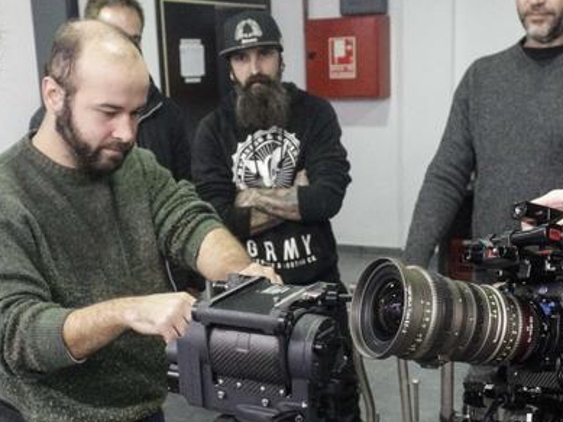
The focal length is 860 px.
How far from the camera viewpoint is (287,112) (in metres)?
2.94

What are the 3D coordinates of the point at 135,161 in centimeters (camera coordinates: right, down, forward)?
(-30, -10, 177)

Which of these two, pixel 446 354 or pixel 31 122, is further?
pixel 31 122

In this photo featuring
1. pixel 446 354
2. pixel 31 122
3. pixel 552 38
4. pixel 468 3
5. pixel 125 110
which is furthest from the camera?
pixel 468 3

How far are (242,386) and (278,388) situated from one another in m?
0.06

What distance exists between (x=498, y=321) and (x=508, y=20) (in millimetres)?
4986

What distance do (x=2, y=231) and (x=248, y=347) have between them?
1.84 ft

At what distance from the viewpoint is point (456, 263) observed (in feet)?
11.3

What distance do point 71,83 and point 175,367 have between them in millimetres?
577

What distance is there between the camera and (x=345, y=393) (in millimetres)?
1291

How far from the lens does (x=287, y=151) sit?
9.51ft

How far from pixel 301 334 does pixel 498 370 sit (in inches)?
11.5

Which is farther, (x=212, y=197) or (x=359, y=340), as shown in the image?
(x=212, y=197)

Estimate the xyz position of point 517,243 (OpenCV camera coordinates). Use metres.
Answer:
(0.32, 0.05, 1.23)

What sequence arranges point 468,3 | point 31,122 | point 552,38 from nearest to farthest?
1. point 552,38
2. point 31,122
3. point 468,3

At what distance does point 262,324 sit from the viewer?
1.13 meters

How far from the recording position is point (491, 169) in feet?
7.79

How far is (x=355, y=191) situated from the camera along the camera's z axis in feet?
21.3

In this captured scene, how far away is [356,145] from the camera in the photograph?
21.1 feet

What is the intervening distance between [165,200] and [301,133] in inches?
48.3

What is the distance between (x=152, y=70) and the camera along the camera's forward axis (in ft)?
16.7

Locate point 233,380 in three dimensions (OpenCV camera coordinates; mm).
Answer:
(-67, 234, 1172)
